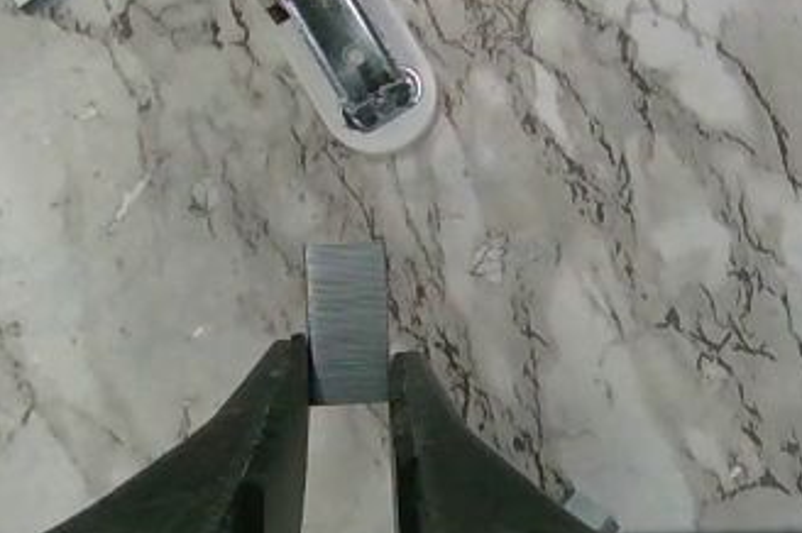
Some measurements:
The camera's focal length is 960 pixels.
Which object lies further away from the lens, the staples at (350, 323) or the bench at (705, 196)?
bench

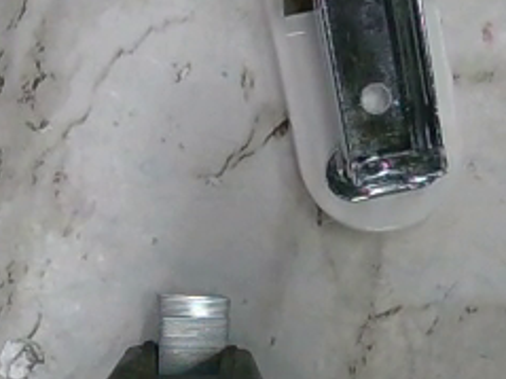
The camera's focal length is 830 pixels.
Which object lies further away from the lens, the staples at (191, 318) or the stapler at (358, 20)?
staples

